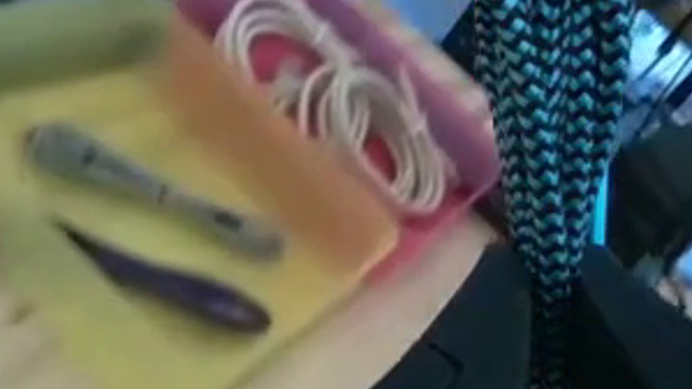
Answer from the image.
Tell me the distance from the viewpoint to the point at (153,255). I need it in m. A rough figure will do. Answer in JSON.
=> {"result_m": 0.48}
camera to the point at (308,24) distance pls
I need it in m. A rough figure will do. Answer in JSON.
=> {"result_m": 0.63}
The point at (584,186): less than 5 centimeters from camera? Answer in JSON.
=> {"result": false}
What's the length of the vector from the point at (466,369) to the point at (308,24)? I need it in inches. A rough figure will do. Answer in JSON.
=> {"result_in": 23}
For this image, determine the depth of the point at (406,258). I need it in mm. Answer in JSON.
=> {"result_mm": 560}
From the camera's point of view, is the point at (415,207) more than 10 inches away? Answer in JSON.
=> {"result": true}
